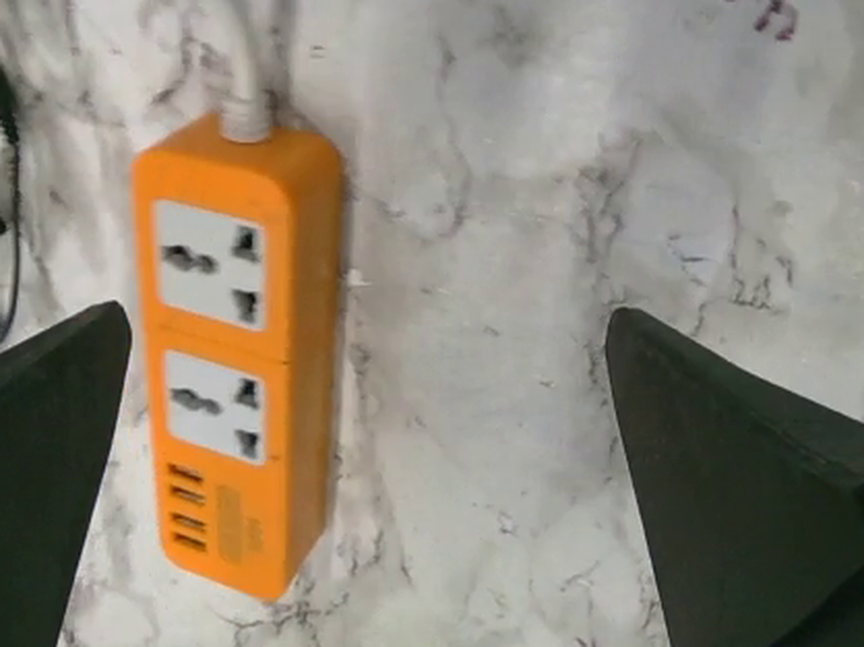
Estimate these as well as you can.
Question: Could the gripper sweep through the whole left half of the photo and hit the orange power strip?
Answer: yes

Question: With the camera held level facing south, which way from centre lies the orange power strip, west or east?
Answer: east

